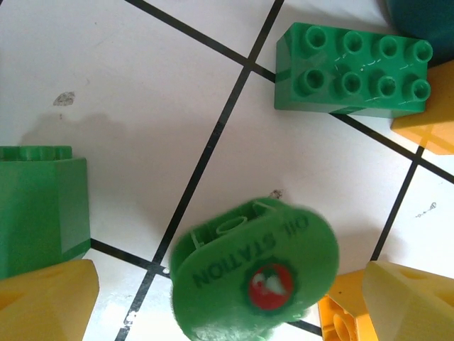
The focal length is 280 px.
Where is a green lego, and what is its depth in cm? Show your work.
Pixel: (333, 70)
Opposite edges: (276, 65), (426, 76)
Span in pixels = √((426 − 276)² + (76 − 65)²) = 150 px
True span ≈ 6.4 cm
Distance = focal length × true span ÷ span in pixels = 280 × 6.4 ÷ 150 = 11.9 cm
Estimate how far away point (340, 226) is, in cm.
13.8
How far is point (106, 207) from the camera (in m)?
0.118
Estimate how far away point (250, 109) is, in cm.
12.8
